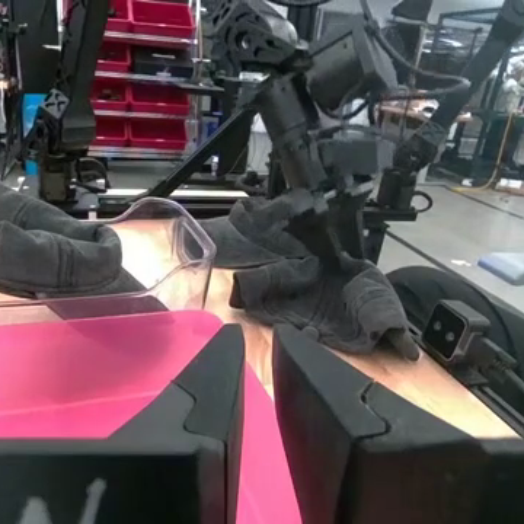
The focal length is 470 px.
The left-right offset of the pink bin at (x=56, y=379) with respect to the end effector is 12.0 cm to the left.
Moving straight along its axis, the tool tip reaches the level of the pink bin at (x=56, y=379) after 17.7 cm.
